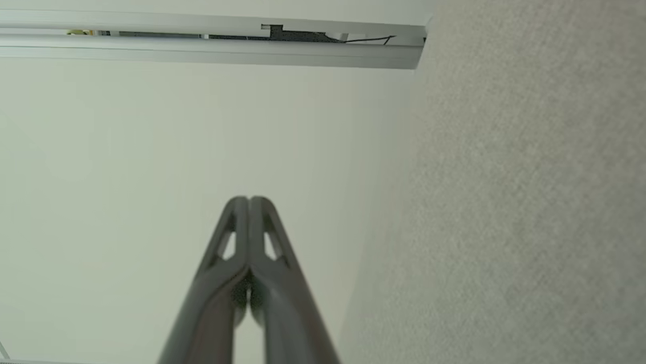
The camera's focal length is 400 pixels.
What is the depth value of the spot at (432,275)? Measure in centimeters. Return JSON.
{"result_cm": 30.4}
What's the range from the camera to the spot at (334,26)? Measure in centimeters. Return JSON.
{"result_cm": 63.8}
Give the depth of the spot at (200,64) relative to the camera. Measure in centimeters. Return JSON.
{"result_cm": 64.3}
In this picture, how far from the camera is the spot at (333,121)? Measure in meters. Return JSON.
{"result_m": 0.732}
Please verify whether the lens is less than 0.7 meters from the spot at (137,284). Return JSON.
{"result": false}
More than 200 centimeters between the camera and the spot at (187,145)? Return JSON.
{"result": false}
